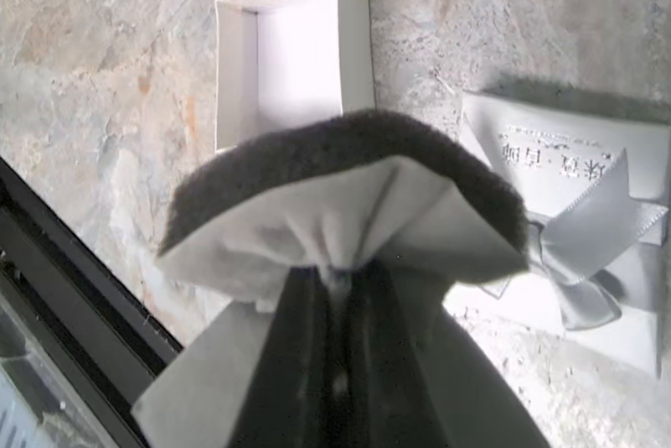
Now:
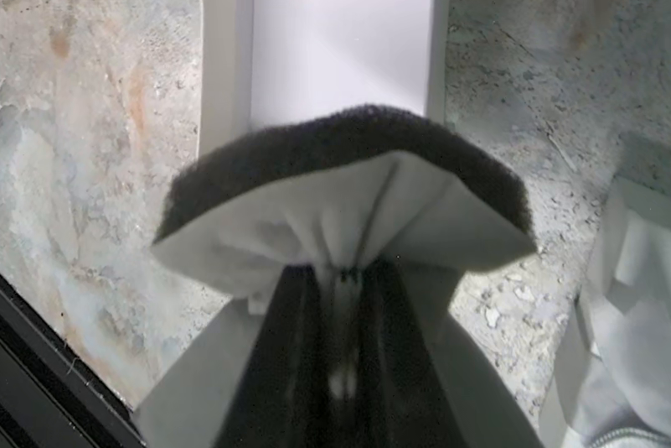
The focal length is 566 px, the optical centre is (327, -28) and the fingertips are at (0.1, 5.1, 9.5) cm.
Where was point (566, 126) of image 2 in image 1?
[445, 67]
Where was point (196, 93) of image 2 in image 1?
[220, 95]
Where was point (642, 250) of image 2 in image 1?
[478, 117]
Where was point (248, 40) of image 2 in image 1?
[254, 54]
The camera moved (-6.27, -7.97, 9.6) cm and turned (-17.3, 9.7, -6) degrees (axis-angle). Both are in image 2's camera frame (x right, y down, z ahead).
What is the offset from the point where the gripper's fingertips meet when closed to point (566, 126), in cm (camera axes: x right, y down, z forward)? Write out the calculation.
Match in image 1: (445, 67)
Lens distortion: small
With the camera's turn undone = (445, 67) rotated by (17.3, -9.7, 6) degrees = (345, -99)
Shift in y = -99 - 126 = -225 px
Pixels from centre = -99 - (-28) = -71 px
Depth = (focal length × move down - pixels from centre × move ahead) / shift = (566 × (-7.97) - (-71) × 9.6) / (-225) = (-4511.02 - (-681.6)) / (-225) = -3829.42 / (-225) = 17.0 cm
Right of the camera ≈ 7.2 cm
Down from the camera ≈ 4.3 cm
Offset = (right, down, depth) - fingertips = (7.2, 4.3, 17.0) - (0.1, 5.1, 9.5) = (7.1, -0.8, 7.5) cm
Is that point where the fingertips would close? no
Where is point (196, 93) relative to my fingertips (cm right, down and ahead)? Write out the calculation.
Match in image 1: (220, 95)
Lens distortion: small
With the camera's turn undone = (220, 95) rotated by (17.3, -9.7, 6) degrees = (115, -94)
Shift in y = -94 - 93 = -187 px
Pixels from centre = -94 - (-28) = -66 px
Depth = (focal length × move down - pixels from centre × move ahead) / shift = (566 × (-7.97) - (-66) × 9.6) / (-187) = (-4511.02 - (-633.6)) / (-187) = -3877.42 / (-187) = 20.7 cm
Right of the camera ≈ -4.8 cm
Down from the camera ≈ 4.1 cm
Offset = (right, down, depth) - fingertips = (-4.8, 4.1, 20.7) - (0.1, 5.1, 9.5) = (-4.9, -1.0, 11.2) cm
Is that point where the fingertips would close? no
